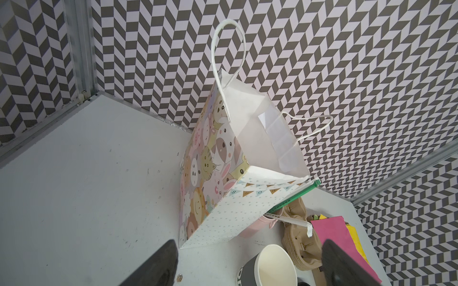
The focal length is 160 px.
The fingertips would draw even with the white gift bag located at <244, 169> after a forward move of 8.8 centimeters.
